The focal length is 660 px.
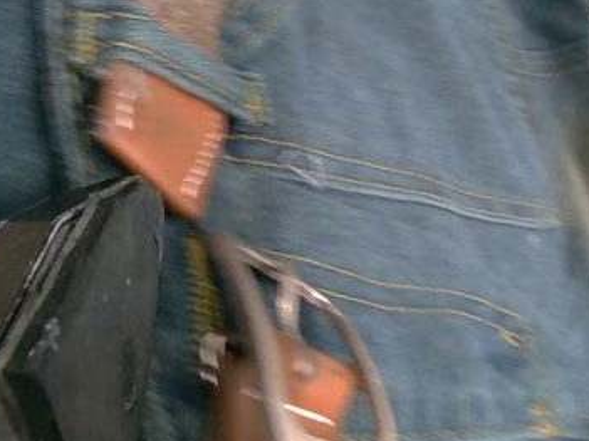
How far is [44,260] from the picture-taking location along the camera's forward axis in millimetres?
70

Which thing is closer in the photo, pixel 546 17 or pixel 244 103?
pixel 244 103

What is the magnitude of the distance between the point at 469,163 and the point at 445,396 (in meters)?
0.10

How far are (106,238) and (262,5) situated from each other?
116 millimetres

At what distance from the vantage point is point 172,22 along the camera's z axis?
13.8cm

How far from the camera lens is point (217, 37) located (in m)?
0.15

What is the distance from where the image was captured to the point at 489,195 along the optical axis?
25.0 cm

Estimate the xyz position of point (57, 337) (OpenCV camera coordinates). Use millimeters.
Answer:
(-22, 11, 63)

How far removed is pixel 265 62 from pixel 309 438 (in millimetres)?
97

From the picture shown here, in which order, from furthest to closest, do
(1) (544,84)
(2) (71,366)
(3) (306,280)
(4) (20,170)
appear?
(1) (544,84), (3) (306,280), (4) (20,170), (2) (71,366)

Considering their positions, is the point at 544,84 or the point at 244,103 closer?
the point at 244,103

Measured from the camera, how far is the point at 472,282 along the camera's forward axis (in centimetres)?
21.4

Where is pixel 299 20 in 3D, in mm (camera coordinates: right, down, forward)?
(1, -57, 185)

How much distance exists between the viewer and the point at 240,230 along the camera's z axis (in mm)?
139

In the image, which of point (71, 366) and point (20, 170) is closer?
point (71, 366)

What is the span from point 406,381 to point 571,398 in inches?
4.37

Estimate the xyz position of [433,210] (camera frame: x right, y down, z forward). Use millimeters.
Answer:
(45, -3, 210)

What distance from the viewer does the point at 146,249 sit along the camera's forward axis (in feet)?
0.31

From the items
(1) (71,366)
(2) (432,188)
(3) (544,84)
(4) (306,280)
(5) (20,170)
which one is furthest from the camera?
(3) (544,84)

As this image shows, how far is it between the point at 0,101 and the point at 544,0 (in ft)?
1.03

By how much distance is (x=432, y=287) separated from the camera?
19.3cm

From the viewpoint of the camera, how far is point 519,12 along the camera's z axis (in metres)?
0.35

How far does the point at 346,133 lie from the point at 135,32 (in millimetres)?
76
